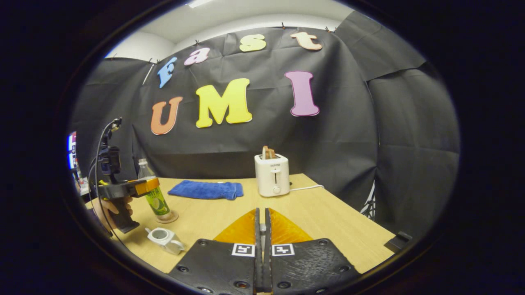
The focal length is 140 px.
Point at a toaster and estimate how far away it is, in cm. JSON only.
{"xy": [272, 175], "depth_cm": 50.2}
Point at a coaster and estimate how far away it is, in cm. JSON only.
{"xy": [167, 217], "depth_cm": 32.0}
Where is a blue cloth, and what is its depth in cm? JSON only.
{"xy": [205, 189], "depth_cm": 59.9}
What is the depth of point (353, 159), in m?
0.627
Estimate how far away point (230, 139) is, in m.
0.755
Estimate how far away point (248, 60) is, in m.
0.651
